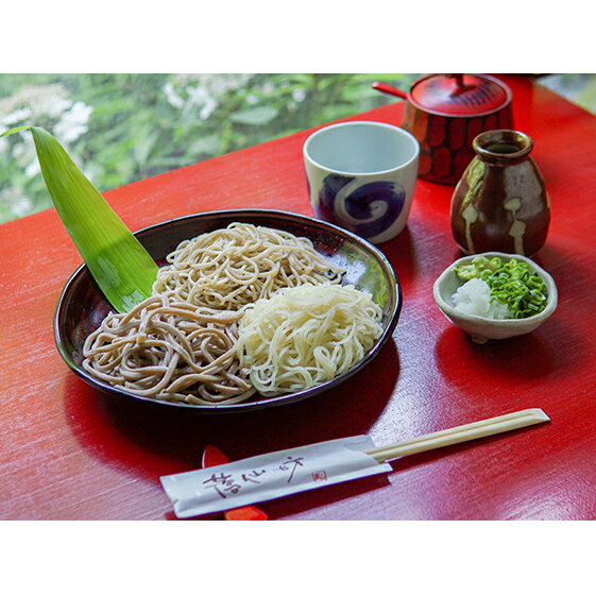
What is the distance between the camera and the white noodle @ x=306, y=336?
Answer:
roughly 66.7 centimetres
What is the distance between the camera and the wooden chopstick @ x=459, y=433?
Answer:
roughly 63.6 centimetres
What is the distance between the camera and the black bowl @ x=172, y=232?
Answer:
roughly 78.6 centimetres
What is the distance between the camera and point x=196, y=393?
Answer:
roughly 65.4 centimetres
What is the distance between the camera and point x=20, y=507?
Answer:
roughly 61.9 centimetres
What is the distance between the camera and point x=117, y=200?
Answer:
roughly 87.7 centimetres
